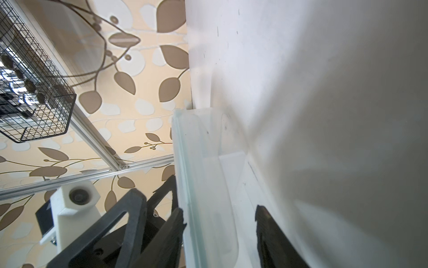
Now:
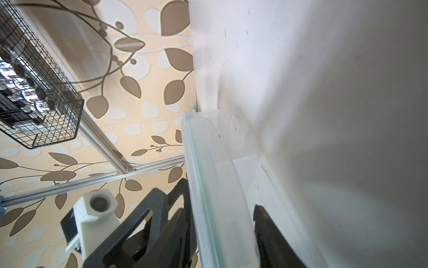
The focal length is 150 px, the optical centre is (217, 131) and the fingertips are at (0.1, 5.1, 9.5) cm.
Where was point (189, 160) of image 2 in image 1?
[177, 156]
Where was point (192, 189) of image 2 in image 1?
[179, 186]
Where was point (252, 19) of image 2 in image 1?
[241, 19]
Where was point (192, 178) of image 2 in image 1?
[179, 174]
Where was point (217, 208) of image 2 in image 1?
[199, 204]
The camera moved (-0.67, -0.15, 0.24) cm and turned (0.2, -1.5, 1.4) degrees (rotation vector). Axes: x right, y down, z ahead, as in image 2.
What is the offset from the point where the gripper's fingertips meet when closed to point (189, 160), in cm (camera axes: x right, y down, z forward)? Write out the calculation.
In image 1: (177, 156)
Lens distortion: small
Without the rotation = (177, 156) rotated by (-0.2, 1.5, -1.4) degrees = (182, 157)
Parallax in x = 182 - 189 = -7 px, too small to triangulate
Depth ~ 11.1 cm
Right of the camera = (x - centre x) * depth / focal length = (189 - 217) * 11.1 / 150 = -2.1 cm
Down from the camera = (y - centre y) * depth / focal length = (160 - 131) * 11.1 / 150 = 2.1 cm
Offset = (right, down, depth) - fingertips = (-2.1, 2.1, 11.1) - (0.1, 5.1, 9.5) = (-2.2, -3.0, 1.6) cm
Between the fingers? no
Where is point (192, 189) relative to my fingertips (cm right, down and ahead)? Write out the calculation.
In image 1: (179, 186)
Lens distortion: small
Without the rotation = (179, 186) rotated by (-0.2, 1.5, -1.4) degrees = (184, 187)
Parallax in x = 184 - 192 = -8 px, too small to triangulate
Depth ~ 9.5 cm
Right of the camera ~ -1.5 cm
Down from the camera ~ 3.4 cm
Offset = (right, down, depth) - fingertips = (-1.5, 3.4, 9.5) - (0.1, 5.1, 9.5) = (-1.6, -1.7, 0.0) cm
Between the fingers? maybe
